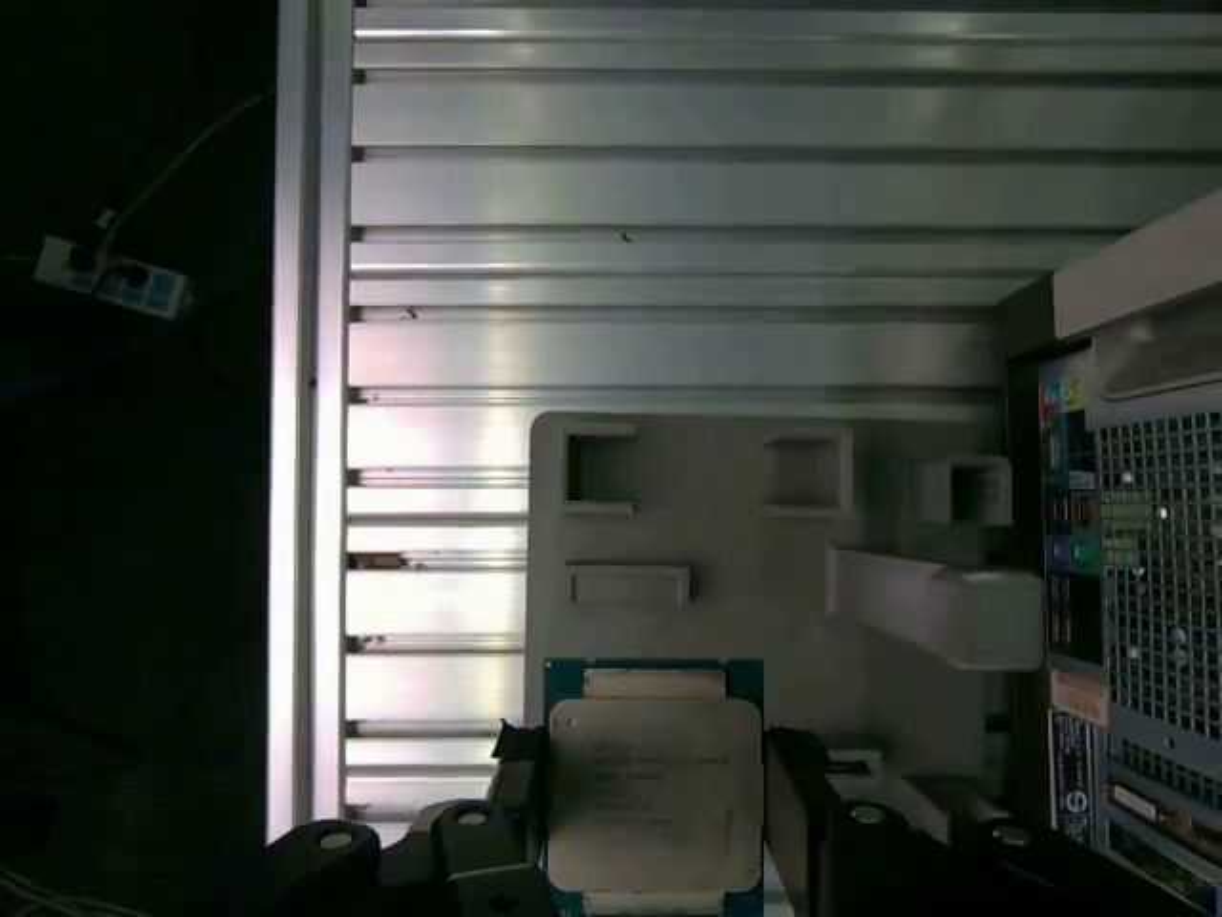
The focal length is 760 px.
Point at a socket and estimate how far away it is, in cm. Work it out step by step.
Pixel: (159, 297)
Edges: (40, 257), (187, 300)
Span in the image = √((187 − 40)² + (300 − 257)²) = 153 px
Physical span ≈ 23.5 cm
Depth = focal length × physical span / span in the image = 760 × 23.5 / 153 = 116.7 cm
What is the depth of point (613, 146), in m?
0.37
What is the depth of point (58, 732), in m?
1.15
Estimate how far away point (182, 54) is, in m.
1.21
